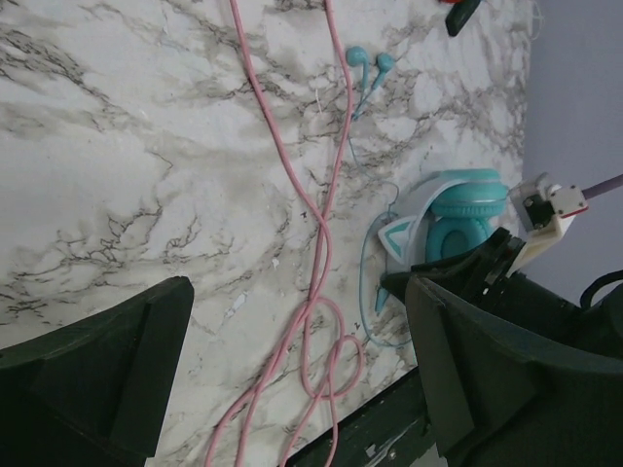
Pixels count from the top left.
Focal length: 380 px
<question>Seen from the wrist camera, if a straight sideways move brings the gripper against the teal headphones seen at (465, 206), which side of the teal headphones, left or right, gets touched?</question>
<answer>left</answer>
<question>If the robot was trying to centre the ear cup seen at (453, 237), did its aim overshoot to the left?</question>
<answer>yes</answer>
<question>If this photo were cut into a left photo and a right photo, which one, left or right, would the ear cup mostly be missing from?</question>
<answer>left</answer>
